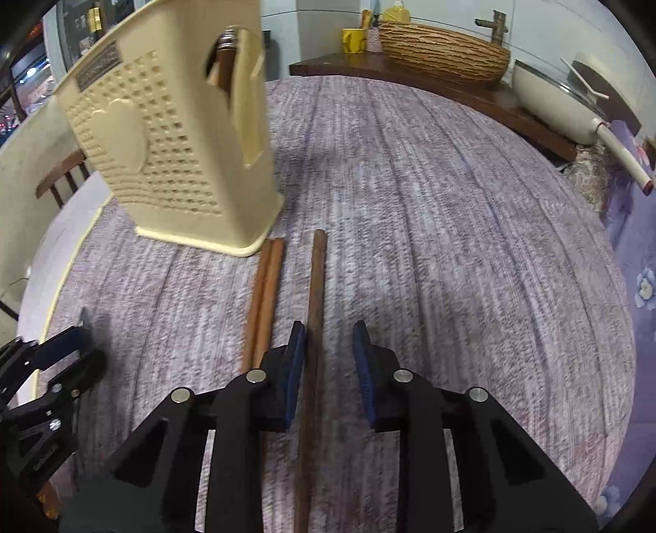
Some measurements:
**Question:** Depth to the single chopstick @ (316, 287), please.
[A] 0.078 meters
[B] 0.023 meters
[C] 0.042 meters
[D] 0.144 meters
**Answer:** [D] 0.144 meters

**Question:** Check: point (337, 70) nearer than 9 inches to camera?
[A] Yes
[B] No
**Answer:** [B] No

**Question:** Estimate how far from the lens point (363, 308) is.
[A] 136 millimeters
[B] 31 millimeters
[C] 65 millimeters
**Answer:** [A] 136 millimeters

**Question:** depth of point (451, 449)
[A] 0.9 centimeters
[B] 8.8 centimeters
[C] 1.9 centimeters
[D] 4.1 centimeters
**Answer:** [B] 8.8 centimeters

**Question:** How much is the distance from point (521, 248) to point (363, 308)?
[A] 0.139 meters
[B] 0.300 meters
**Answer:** [A] 0.139 meters

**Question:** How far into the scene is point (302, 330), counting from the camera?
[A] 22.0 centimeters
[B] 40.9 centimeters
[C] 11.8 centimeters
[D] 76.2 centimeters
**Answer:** [C] 11.8 centimeters

